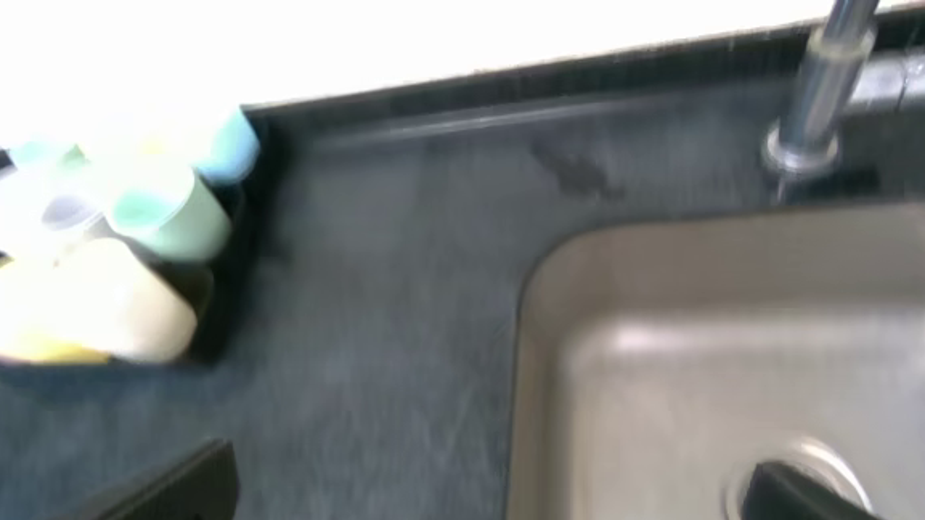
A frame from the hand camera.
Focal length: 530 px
- In a list sorted by increasing x-coordinate, would an object exactly at the image centre come after or before the faucet at x=848, y=85?
- before
- If the arm slides the white cup at x=116, y=313 to the right in the image, does that move it toward or away from the faucet at x=848, y=85?
- toward
- If you slide a card upward over the picture from the bottom, which of the white cup at x=116, y=313 or the mint cup at x=166, y=214 disappears sooner?
- the white cup
